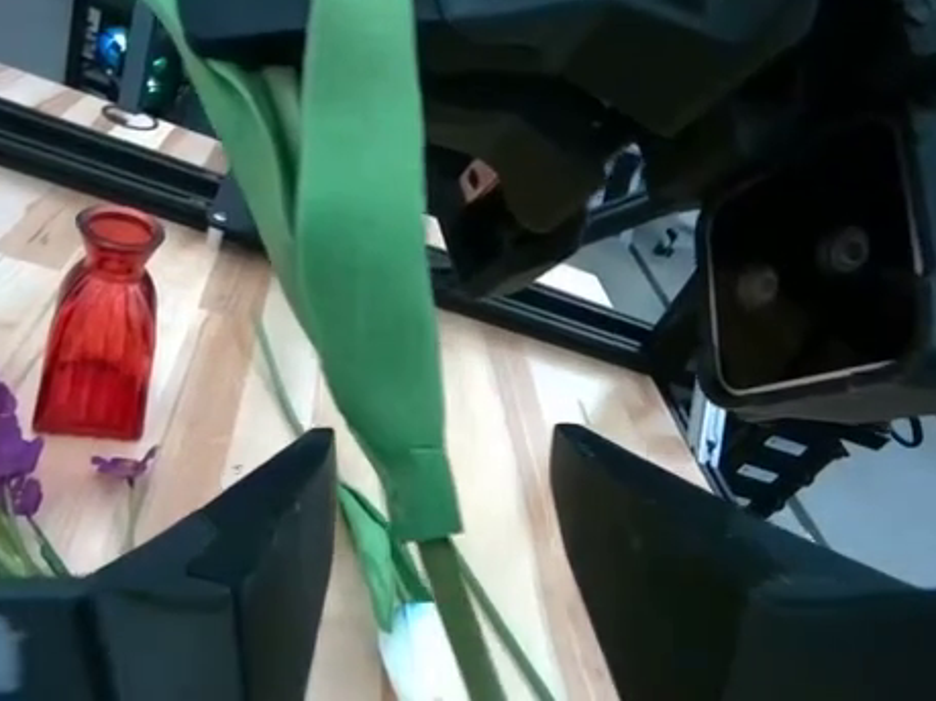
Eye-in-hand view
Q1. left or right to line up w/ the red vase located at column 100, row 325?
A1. Left

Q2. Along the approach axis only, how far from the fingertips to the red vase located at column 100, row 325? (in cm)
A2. 19.2 centimeters

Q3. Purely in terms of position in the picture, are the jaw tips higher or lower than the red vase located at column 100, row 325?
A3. Lower

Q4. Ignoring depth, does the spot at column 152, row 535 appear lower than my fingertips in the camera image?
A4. Yes

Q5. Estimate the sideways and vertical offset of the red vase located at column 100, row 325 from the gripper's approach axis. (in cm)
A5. 14.5 centimeters to the left, 4.2 centimeters down

